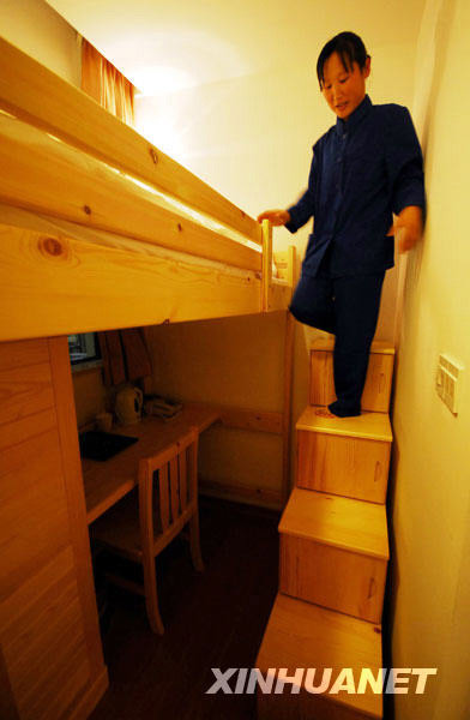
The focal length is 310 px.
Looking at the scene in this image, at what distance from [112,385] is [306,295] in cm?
142

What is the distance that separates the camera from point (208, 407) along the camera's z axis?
7.26 feet

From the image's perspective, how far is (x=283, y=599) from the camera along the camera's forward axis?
1.14 metres

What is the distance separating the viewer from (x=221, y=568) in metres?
1.64

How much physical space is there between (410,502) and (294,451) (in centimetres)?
120

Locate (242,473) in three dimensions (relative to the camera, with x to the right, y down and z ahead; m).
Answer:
(0.06, 0.81, 2.24)

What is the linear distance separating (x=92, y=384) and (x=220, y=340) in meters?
0.87

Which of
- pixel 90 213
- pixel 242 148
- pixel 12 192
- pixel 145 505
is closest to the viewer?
pixel 12 192

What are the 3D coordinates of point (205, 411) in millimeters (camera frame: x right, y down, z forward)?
(-194, 336, 2061)

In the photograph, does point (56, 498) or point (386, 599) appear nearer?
point (56, 498)

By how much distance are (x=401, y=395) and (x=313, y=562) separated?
0.70 meters

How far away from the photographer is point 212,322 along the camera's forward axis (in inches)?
84.7

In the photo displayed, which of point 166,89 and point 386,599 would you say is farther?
point 166,89

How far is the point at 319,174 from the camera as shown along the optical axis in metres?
1.35

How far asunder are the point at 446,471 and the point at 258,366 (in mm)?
1509

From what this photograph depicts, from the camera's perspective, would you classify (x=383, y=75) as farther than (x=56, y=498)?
Yes

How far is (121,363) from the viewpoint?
2.06 metres

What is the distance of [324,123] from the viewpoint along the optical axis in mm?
1725

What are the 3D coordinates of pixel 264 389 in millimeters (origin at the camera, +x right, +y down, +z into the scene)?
(198, 198, 2102)

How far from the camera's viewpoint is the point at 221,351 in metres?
2.18

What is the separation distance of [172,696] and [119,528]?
59cm

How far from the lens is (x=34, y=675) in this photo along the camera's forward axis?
2.85 ft

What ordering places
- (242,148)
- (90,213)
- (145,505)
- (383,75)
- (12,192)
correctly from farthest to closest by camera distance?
(242,148), (383,75), (145,505), (90,213), (12,192)
